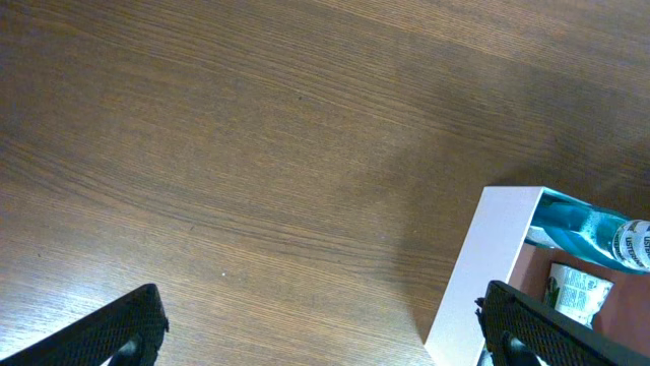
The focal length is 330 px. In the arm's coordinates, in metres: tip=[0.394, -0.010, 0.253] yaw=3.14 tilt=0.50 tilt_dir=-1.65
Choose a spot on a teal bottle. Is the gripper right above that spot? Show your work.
Teal bottle: pixel (579, 228)
Going straight down, the gripper lands at: (314, 225)
Offset right in the image ≈ 0.189 m
Offset up in the image ≈ 0.009 m
Image right, in the arm's axes = (cos(yaw), sin(yaw)) = (cos(3.14), sin(3.14)) = (-1.000, 0.002)
Image up, in the arm's axes = (-sin(yaw), cos(yaw)) = (-0.002, -1.000)
Move = offset right × image right + offset up × image up = 0.189 × (-1.000, 0.002) + 0.009 × (-0.002, -1.000) = (-0.189, -0.009) m
Target = tip + move = (0.394, -0.010) + (-0.189, -0.009) = (0.205, -0.019) m
Distance to move = √((-0.189)² + (-0.009)²) = 0.189 m
Lined up (within 0.02 m)? 0.189 ≥ 0.02, so no
